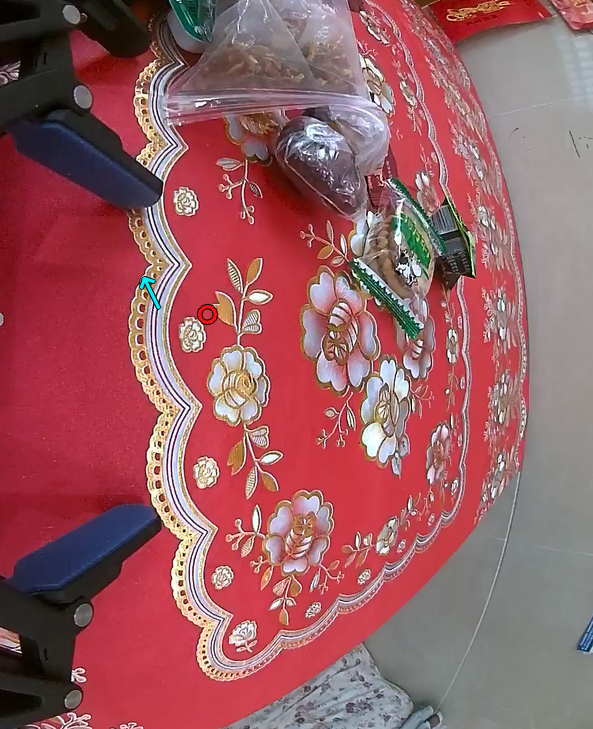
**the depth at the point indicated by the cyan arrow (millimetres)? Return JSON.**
{"result_mm": 109}

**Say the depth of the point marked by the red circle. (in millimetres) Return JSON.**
{"result_mm": 126}

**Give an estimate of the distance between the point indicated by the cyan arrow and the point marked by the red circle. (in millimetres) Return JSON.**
{"result_mm": 27}

